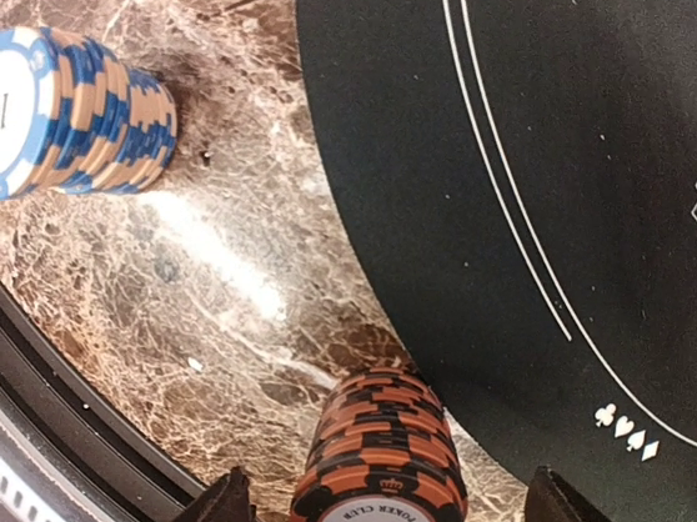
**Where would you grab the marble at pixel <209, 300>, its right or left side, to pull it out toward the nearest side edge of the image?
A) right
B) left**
B

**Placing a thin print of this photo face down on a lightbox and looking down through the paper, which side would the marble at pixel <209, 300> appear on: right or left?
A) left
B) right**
B

